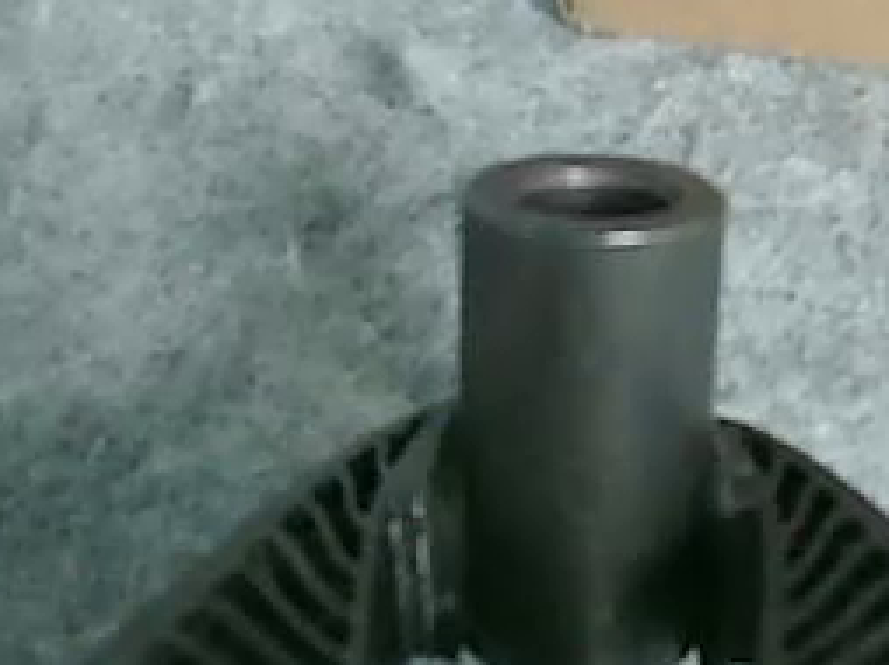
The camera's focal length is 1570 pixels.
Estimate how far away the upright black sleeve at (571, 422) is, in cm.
10.9
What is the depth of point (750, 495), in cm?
11.3
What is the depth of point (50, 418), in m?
0.162
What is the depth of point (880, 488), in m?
0.160
